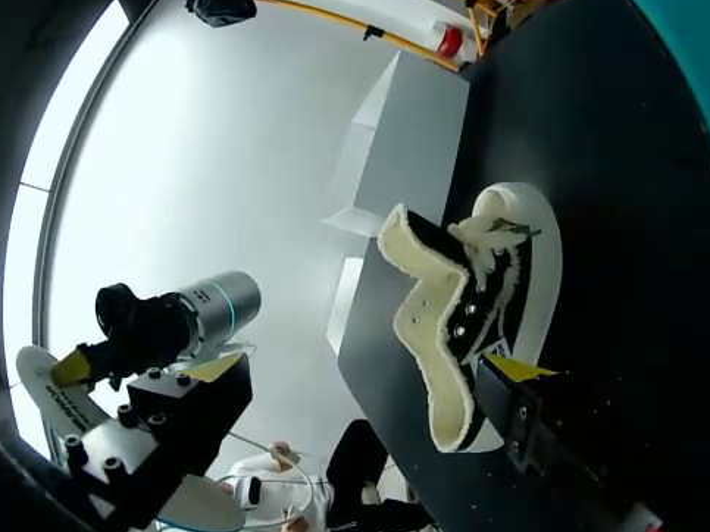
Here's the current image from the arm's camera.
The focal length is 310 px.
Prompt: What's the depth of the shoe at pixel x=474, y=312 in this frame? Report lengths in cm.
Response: 21.3 centimeters

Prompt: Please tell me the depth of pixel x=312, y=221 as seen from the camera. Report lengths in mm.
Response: 1622 millimeters

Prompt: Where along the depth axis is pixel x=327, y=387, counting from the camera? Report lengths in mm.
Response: 1666 millimeters

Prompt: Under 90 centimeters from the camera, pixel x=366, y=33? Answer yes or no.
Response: no

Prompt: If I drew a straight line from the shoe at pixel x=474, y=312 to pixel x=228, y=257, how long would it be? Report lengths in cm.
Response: 150.0 centimeters

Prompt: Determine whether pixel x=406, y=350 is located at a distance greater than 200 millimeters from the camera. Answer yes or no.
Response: yes

